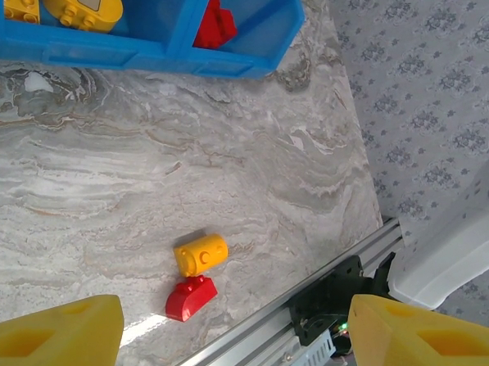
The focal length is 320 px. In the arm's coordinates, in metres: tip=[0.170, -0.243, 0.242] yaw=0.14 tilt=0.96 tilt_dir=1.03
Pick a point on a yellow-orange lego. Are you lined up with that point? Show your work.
Yellow-orange lego: pixel (206, 252)
Spot straight below the gripper: (49, 286)
Offset right in the image ≈ 0.135 m
Offset up in the image ≈ 0.032 m
Image right, in the arm's axes = (cos(yaw), sin(yaw)) = (cos(0.14), sin(0.14)) = (0.990, 0.140)
Image up, in the arm's axes = (-sin(yaw), cos(yaw)) = (-0.140, 0.990)
Move = offset right · image right + offset up · image up = 0.135 · (0.990, 0.140) + 0.032 · (-0.140, 0.990) = (0.129, 0.051) m
Goal = tip + move = (0.170, -0.243) + (0.129, 0.051) = (0.299, -0.192) m
Length of the move = √(0.129² + 0.051²) = 0.139 m
Lined up (within 0.02 m)? 0.139 ≥ 0.02, so no
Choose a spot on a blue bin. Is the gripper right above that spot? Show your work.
Blue bin: pixel (153, 36)
Spot straight below the gripper: (49, 286)
Offset right in the image ≈ 0.050 m
Offset up in the image ≈ 0.232 m
Image right, in the arm's axes = (cos(yaw), sin(yaw)) = (cos(0.14), sin(0.14)) = (0.990, 0.140)
Image up, in the arm's axes = (-sin(yaw), cos(yaw)) = (-0.140, 0.990)
Move = offset right · image right + offset up · image up = 0.050 · (0.990, 0.140) + 0.232 · (-0.140, 0.990) = (0.017, 0.237) m
Goal = tip + move = (0.170, -0.243) + (0.017, 0.237) = (0.187, -0.006) m
Length of the move = √(0.017² + 0.237²) = 0.238 m
Lined up (within 0.02 m)? 0.238 ≥ 0.02, so no
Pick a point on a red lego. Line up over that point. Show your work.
Red lego: pixel (191, 294)
Spot straight below the gripper: (49, 286)
Offset right in the image ≈ 0.119 m
Offset up in the image ≈ -0.010 m
Image right, in the arm's axes = (cos(yaw), sin(yaw)) = (cos(0.14), sin(0.14)) = (0.990, 0.140)
Image up, in the arm's axes = (-sin(yaw), cos(yaw)) = (-0.140, 0.990)
Move = offset right · image right + offset up · image up = 0.119 · (0.990, 0.140) + (-0.010) · (-0.140, 0.990) = (0.119, 0.007) m
Goal = tip + move = (0.170, -0.243) + (0.119, 0.007) = (0.289, -0.236) m
Length of the move = √(0.119² + 0.007²) = 0.119 m
Already lined up (within 0.02 m)? 0.119 ≥ 0.02, so no
